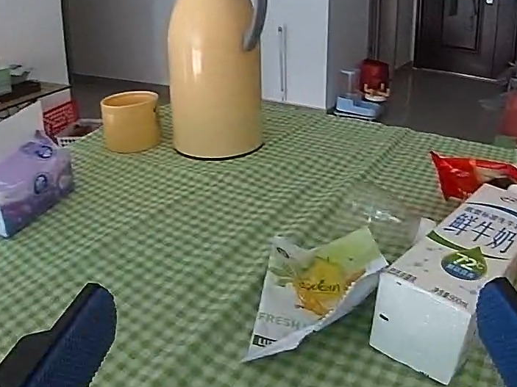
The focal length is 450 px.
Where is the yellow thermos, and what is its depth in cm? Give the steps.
Pixel: (218, 56)
Endpoints: (167, 48), (260, 51)
Size in the image = sqrt((260 - 167)^2 + (51 - 48)^2) = 93 px
Real size ≈ 13.3 cm
Distance = focal length * real size / size in the image = 450 * 13.3 / 93 = 64.4 cm
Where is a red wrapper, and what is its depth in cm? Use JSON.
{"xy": [476, 176], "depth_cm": 46.6}
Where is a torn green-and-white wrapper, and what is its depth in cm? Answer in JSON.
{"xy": [313, 290], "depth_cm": 37.9}
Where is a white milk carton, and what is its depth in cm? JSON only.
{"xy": [454, 276], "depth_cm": 29.5}
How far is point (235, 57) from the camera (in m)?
0.615
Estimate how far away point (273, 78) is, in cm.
321.9
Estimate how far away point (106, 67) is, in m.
4.039
